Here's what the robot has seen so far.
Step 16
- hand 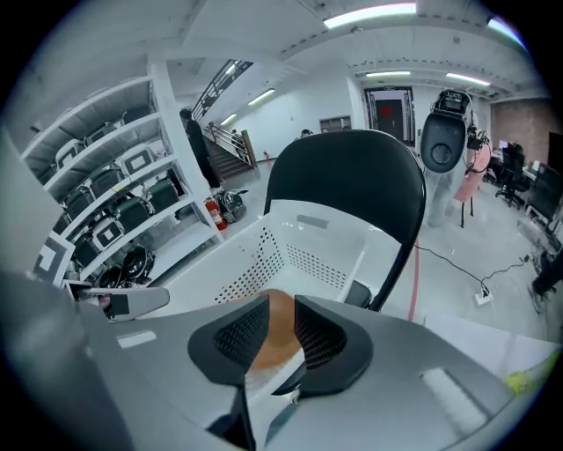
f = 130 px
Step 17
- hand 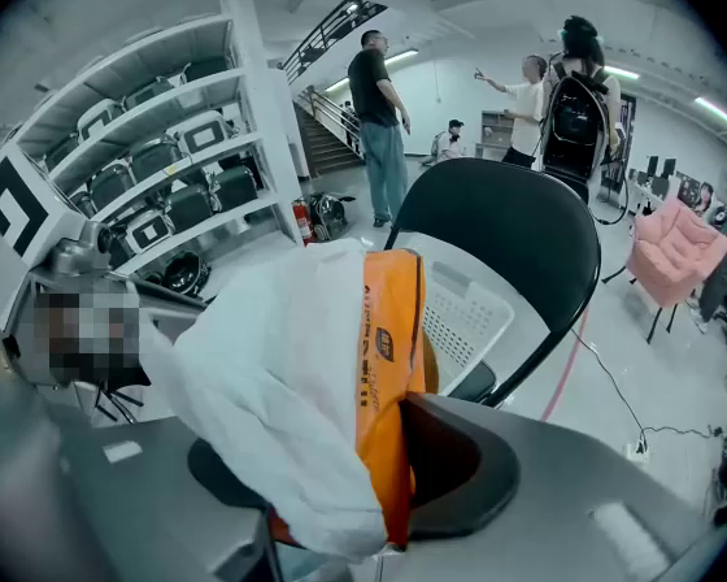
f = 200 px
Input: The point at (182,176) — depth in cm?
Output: 91.8
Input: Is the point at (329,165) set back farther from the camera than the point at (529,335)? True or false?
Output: True.
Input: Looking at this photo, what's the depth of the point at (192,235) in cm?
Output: 97.0
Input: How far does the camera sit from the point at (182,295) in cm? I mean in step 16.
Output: 22.9
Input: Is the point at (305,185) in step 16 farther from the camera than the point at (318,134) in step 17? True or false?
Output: False.
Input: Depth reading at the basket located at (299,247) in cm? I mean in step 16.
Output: 35.2
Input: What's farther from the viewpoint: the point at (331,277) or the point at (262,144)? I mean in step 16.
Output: point at (262,144)
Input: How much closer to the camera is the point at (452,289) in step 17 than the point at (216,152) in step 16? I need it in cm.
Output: 377.9
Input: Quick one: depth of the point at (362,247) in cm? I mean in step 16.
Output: 20.8
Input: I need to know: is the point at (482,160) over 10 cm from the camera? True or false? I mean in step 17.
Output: True.
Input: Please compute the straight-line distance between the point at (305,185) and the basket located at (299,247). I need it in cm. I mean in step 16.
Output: 17.0
